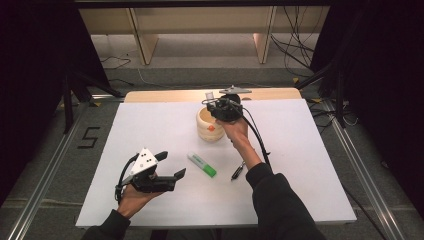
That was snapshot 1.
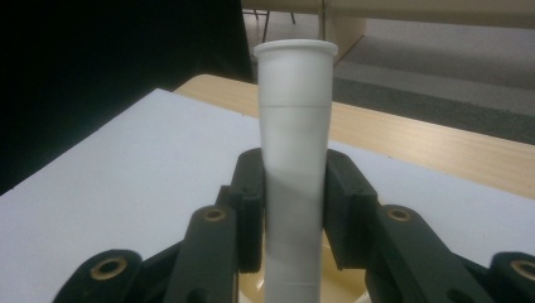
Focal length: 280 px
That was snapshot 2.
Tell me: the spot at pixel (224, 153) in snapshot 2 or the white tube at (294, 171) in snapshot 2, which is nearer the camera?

the white tube at (294, 171) in snapshot 2

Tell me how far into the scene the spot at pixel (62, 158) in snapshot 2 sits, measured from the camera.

approximately 380 mm

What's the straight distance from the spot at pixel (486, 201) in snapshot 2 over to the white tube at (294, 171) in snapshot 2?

approximately 246 mm

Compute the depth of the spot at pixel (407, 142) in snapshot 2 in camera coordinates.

approximately 330 mm

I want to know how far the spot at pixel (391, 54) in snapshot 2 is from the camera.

approximately 1783 mm

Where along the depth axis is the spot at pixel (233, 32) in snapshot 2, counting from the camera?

approximately 1091 mm

